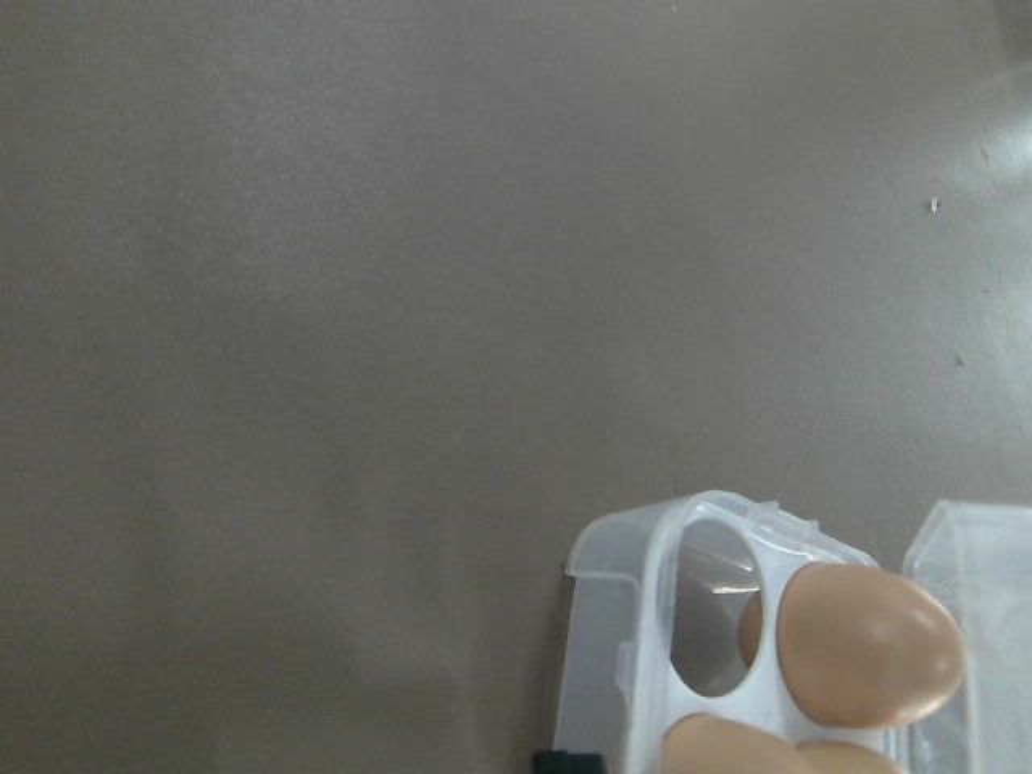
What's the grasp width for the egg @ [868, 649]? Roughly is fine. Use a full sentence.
The true width of the egg @ [868, 649] is 5 cm.
